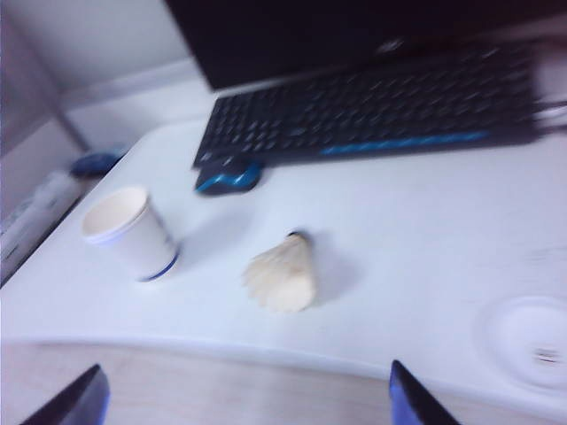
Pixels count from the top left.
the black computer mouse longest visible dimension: 0.084m
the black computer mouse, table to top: 0.034m
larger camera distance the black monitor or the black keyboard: the black monitor
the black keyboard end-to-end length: 0.430m
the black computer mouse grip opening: 0.044m
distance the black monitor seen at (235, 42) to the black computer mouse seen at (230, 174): 0.188m
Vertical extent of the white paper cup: 0.090m
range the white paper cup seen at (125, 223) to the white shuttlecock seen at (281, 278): 0.154m
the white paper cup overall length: 0.097m
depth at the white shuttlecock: 0.368m
